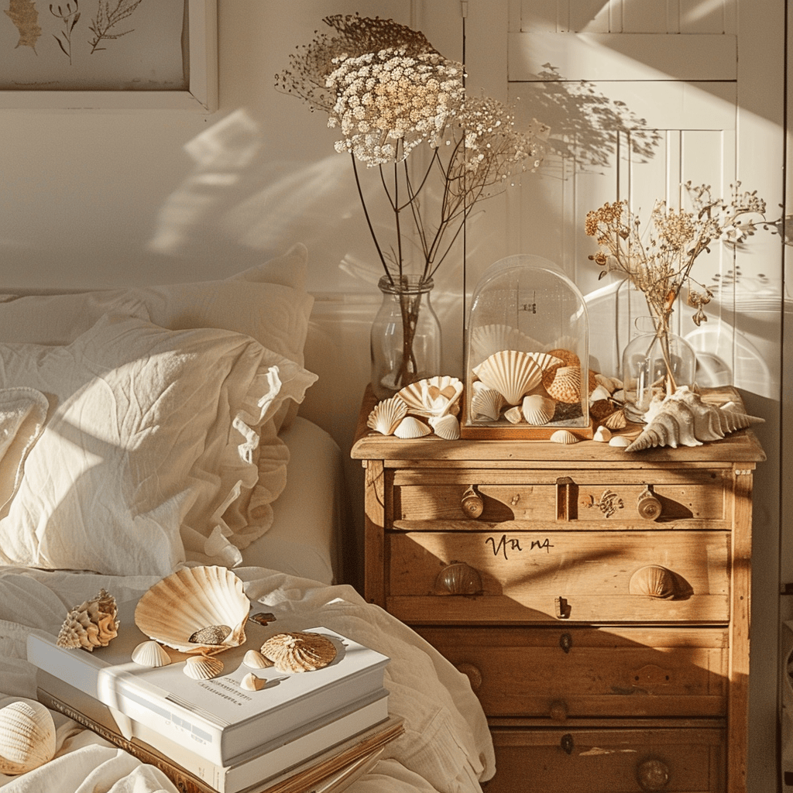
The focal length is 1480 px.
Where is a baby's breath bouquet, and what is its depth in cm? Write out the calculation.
Pixel: (399, 122)
Endpoints: (355, 14), (412, 372)
Apparent span = √((412 − 355)² + (372 − 14)²) = 363 px
Real span ≈ 50.7 cm
Depth = focal length × real span ÷ apparent span = 1480 × 50.7 ÷ 363 = 206.7 cm
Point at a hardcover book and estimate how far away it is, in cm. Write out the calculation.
Pixel: (217, 697)
Endpoints: (30, 659), (375, 697)
Apparent span = √((375 − 30)² + (697 − 659)²) = 347 px
Real span ≈ 32.7 cm
Depth = focal length × real span ÷ apparent span = 1480 × 32.7 ÷ 347 = 139.5 cm
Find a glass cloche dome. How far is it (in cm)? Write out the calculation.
Pixel: (526, 354)
Endpoints: (526, 436), (527, 255)
Apparent span = √((527 − 526)² + (436 − 255)²) = 181 px
Real span ≈ 24.3 cm
Depth = focal length × real span ÷ apparent span = 1480 × 24.3 ÷ 181 = 198.7 cm
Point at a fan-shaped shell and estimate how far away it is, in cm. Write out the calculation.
Pixel: (194, 608)
Endpoints: (135, 616), (249, 602)
Apparent span = √((249 − 135)² + (616 − 602)²) = 115 px
Real span ≈ 11.8 cm
Depth = focal length × real span ÷ apparent span = 1480 × 11.8 ÷ 115 = 151.9 cm
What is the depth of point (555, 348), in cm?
203.5
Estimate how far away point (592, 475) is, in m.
1.900
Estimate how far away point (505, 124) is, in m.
2.088
